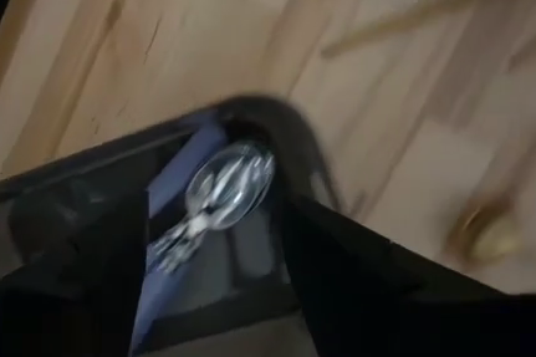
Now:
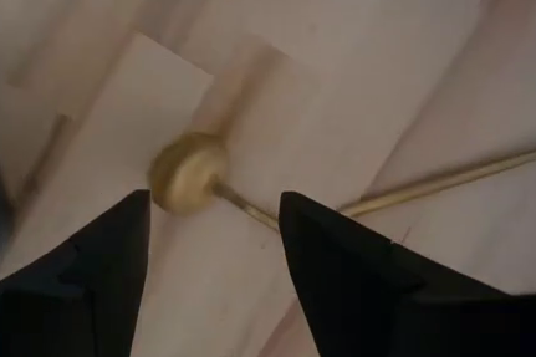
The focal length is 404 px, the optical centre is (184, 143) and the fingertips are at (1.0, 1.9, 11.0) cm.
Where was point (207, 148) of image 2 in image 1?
[504, 217]
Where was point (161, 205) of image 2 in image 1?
[466, 258]
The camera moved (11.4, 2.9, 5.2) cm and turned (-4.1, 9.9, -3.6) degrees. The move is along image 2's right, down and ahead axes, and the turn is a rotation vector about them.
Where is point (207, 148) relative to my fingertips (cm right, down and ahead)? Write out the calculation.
Match in image 1: (504, 217)
Lens distortion: small
Without the rotation = (504, 217) rotated by (4.1, -9.9, 3.6) degrees = (397, 197)
Parallax in x = 397 - 207 = 190 px
Pixels from centre = 397 - 184 = 213 px
Depth = (focal length * move right - pixels from centre * move ahead) / parallax = (404 * 11.4 - 213 * 5.2) / 190 = (4605.6 - 1107.6) / 190 = 3498 / 190 = 18.4 cm
Right of the camera = (x - centre x) * depth / focal length = (207 - 184) * 18.4 / 404 = 1.0 cm
Down from the camera = (y - centre y) * depth / focal length = (148 - 143) * 18.4 / 404 = 0.2 cm
From the fingertips = (right, down, depth) - fingertips = (1.0, 0.2, 18.4) - (1.0, 1.9, 11.0) = (0.0, -1.7, 7.4) cm
Between the fingers? no
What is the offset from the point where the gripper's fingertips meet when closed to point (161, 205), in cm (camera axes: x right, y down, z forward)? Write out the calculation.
Match in image 1: (466, 258)
Lens distortion: small
Without the rotation = (466, 258) rotated by (4.1, -9.9, 3.6) degrees = (363, 232)
Parallax in x = 363 - 161 = 202 px
Pixels from centre = 363 - 184 = 179 px
Depth = (focal length * move right - pixels from centre * move ahead) / parallax = (404 * 11.4 - 179 * 5.2) / 202 = (4605.6 - 930.8) / 202 = 3674.8 / 202 = 18.2 cm
Right of the camera = (x - centre x) * depth / focal length = (161 - 184) * 18.2 / 404 = -1.0 cm
Down from the camera = (y - centre y) * depth / focal length = (205 - 143) * 18.2 / 404 = 2.8 cm
From the fingertips = (right, down, depth) - fingertips = (-1.0, 2.8, 18.2) - (1.0, 1.9, 11.0) = (-2.0, 0.9, 7.2) cm
Between the fingers? no
